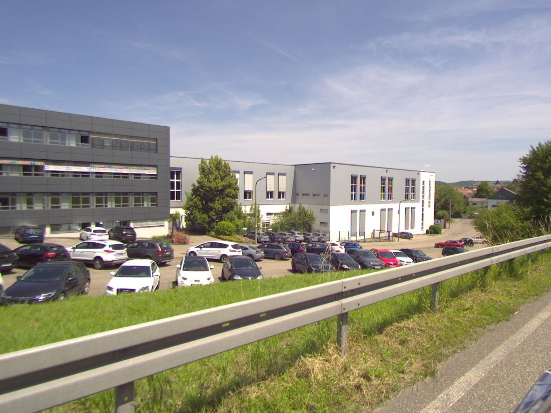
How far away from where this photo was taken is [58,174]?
36.5m

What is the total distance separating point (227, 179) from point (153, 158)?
11.6 m

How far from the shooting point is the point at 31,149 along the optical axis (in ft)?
114

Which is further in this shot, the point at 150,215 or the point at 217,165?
the point at 217,165

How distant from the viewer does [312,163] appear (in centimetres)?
6814

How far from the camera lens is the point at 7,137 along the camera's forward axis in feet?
110

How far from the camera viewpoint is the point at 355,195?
70.4m

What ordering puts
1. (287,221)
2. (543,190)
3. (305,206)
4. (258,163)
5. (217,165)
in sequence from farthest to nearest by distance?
(305,206) > (258,163) > (287,221) > (217,165) > (543,190)

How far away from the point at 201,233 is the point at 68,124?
21.6 m

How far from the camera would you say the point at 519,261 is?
6.60m

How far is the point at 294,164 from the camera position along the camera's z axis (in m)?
71.8

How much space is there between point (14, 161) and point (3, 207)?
441 cm

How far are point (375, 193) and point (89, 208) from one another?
56.0 metres

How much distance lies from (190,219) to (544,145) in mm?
48003

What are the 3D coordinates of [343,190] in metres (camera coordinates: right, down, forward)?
(13.40, -2.97, 67.13)

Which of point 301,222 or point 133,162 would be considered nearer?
point 133,162

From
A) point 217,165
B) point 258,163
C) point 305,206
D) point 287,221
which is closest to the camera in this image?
point 217,165

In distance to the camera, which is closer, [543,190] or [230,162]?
[543,190]

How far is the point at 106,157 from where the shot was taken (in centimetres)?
3922

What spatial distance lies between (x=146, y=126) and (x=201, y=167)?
1105 centimetres

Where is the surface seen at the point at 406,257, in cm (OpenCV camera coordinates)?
(1182, 441, 3060)

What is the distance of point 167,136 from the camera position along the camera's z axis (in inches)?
1718

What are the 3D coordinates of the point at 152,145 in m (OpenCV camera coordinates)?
(-16.80, -8.04, 46.92)
